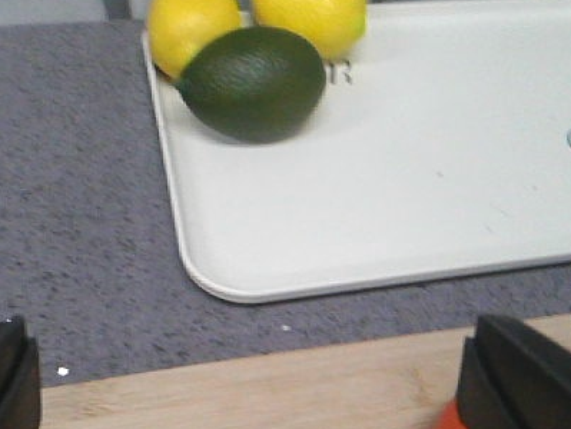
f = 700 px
What's the camera depth reading for the spot at pixel (x=2, y=110) (centimeters)? Just the number.

43.3

The spot at pixel (x=332, y=421) or the spot at pixel (x=388, y=289): which one is farther away from the camera?

spot at pixel (x=388, y=289)

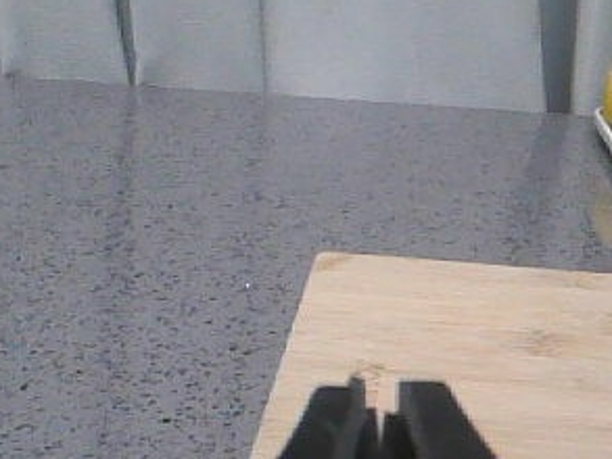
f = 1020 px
What's the camera depth reading for the spot at pixel (x=72, y=412) (centimeters)? Just the number.

31.4

The spot at pixel (x=276, y=111) or the spot at pixel (x=573, y=247): which one is farther away from the camera?

spot at pixel (x=276, y=111)

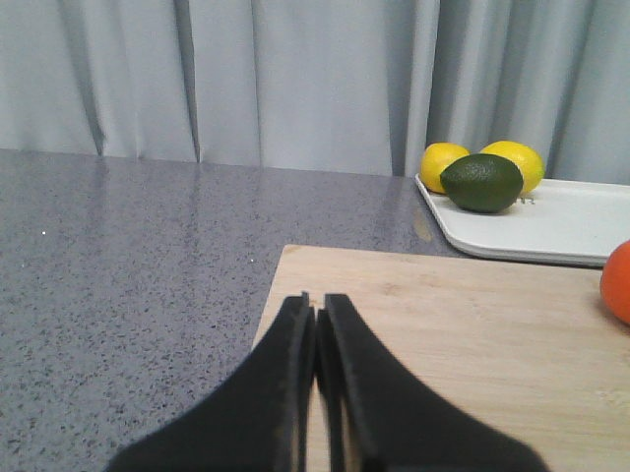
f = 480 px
What's the camera depth reading for the spot at pixel (x=270, y=390) (centimeters)? Just the number.

7.5

The spot at pixel (x=322, y=81) or the spot at pixel (x=407, y=400): which one is farther away from the camera?

spot at pixel (x=322, y=81)

